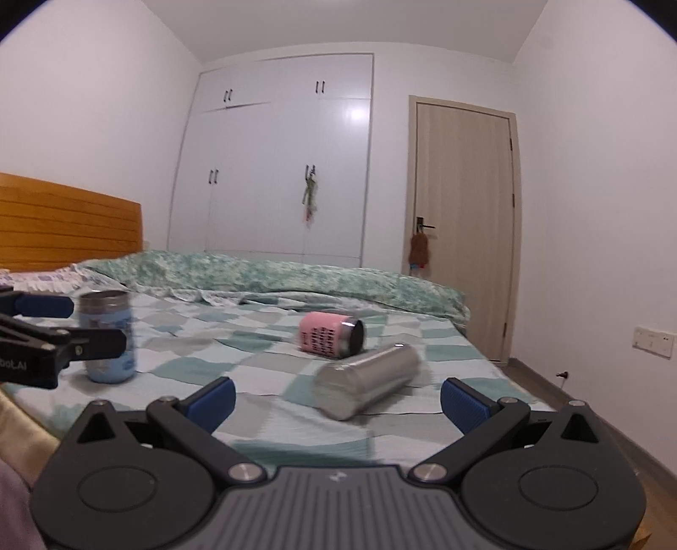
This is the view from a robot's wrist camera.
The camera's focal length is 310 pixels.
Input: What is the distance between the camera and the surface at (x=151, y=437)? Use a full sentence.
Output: The camera sees the surface at (x=151, y=437) at a depth of 3.0in.
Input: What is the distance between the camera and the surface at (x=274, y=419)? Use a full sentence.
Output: The camera sees the surface at (x=274, y=419) at a depth of 11.5in.
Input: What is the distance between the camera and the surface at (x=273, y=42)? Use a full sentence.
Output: The camera sees the surface at (x=273, y=42) at a depth of 85.0in.
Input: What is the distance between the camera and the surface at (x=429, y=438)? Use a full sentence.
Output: The camera sees the surface at (x=429, y=438) at a depth of 10.3in.
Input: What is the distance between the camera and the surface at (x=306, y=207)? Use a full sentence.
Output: The camera sees the surface at (x=306, y=207) at a depth of 92.2in.
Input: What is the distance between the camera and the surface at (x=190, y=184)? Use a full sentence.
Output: The camera sees the surface at (x=190, y=184) at a depth of 96.9in.
